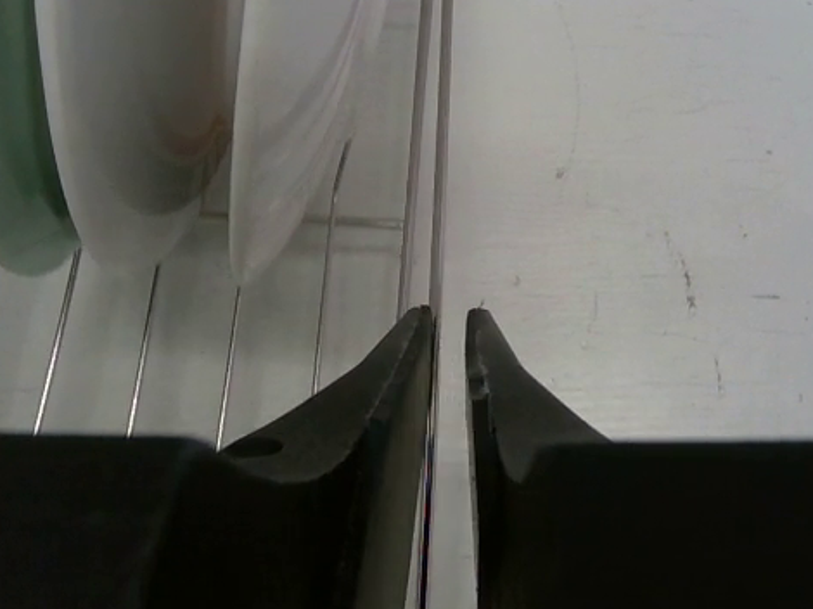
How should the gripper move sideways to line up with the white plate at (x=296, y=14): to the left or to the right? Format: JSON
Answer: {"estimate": "left"}
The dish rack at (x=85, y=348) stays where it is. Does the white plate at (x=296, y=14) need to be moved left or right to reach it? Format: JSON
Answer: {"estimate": "left"}
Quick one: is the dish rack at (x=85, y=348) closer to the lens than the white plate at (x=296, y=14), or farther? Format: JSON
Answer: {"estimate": "farther"}
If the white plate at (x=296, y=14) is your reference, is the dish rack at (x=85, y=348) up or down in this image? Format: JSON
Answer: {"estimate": "down"}
